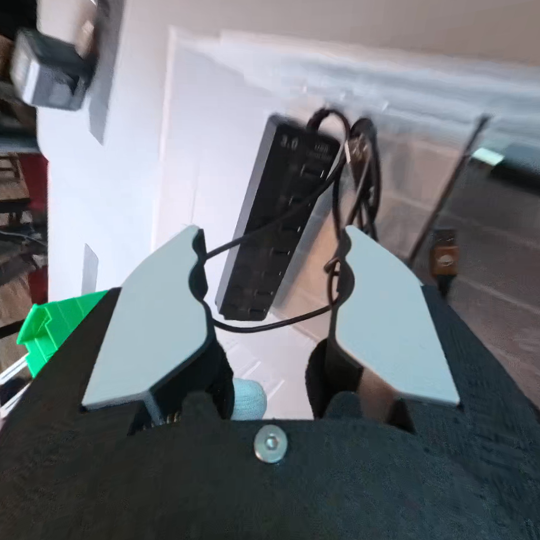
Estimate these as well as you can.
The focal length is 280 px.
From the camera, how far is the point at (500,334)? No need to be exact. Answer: 18 cm
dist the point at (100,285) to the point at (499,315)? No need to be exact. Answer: 56 cm
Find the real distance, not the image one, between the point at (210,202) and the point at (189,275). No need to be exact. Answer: 21 cm
